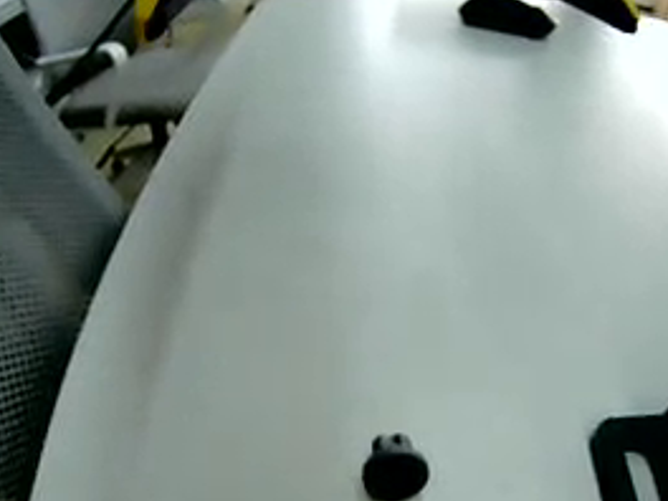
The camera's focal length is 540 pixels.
Prompt: Work out how far the spot at 77,277 is from the spot at 512,274.
1) 0.931 m
2) 0.195 m
3) 0.328 m
4) 0.553 m
Response: 2)

Prompt: Find the distance between the spot at 575,269 and the camera.
1) 0.076 m
2) 0.108 m
3) 0.152 m
4) 0.215 m
Response: 4)

Prompt: Of the spot at 312,8 and the spot at 512,274, which lies nearer to the camera?
1) the spot at 512,274
2) the spot at 312,8
Response: 1)

Prompt: Of the spot at 583,259 and the spot at 208,464, which one is farther from the camera?
1) the spot at 583,259
2) the spot at 208,464
Response: 1)

Prompt: Can you tell how much farther the camera is from the spot at 557,69 than from the spot at 77,277?
1) 0.047 m
2) 0.091 m
3) 0.341 m
4) 0.176 m
Response: 4)

